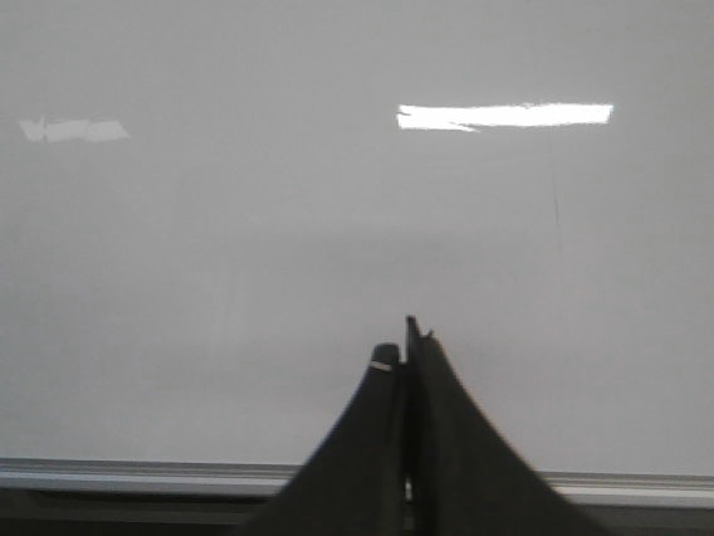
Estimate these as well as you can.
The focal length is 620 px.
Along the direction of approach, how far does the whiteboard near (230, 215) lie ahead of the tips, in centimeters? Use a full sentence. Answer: The approach-axis offset between the TCP and the whiteboard near (230, 215) is 24.1 cm.
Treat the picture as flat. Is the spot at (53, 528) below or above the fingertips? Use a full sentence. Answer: The spot at (53, 528) appears below the fingertips in the picture.
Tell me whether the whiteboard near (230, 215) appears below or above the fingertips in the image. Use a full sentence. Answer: In the image, the whiteboard near (230, 215) is above the fingertips.
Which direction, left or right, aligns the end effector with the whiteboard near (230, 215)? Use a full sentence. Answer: Aligning the TCP with the whiteboard near (230, 215) requires a shift to the left.
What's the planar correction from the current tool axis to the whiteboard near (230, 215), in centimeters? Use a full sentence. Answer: To center the whiteboard near (230, 215) on the tool axis, the gripper moves 10.3 cm left and 5.4 cm down.
